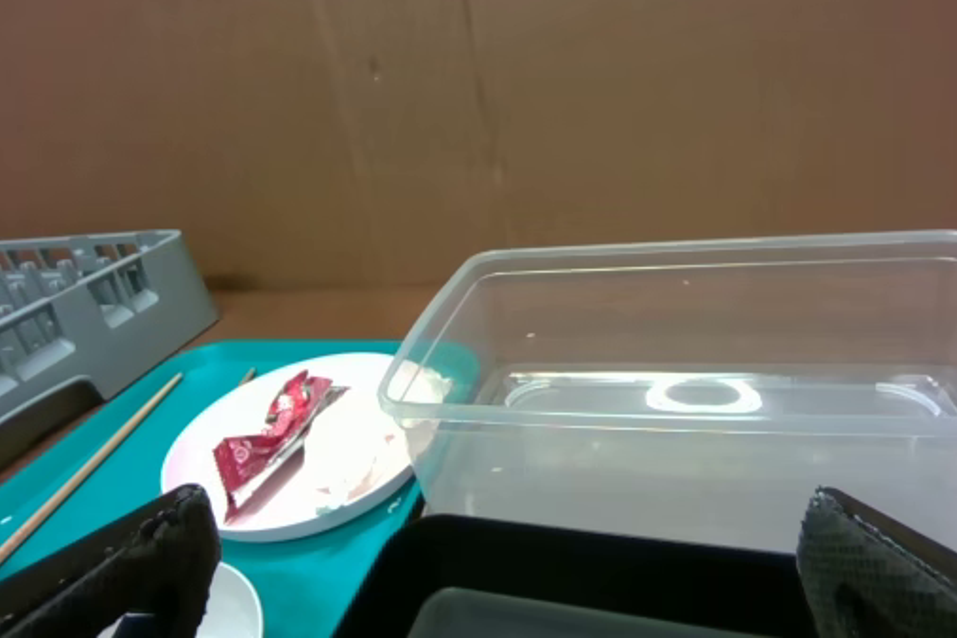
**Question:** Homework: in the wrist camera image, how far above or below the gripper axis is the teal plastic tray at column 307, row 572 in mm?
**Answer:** 200 mm down.

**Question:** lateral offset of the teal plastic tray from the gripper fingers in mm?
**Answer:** 107 mm left.

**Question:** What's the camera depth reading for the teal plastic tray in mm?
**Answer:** 327 mm.

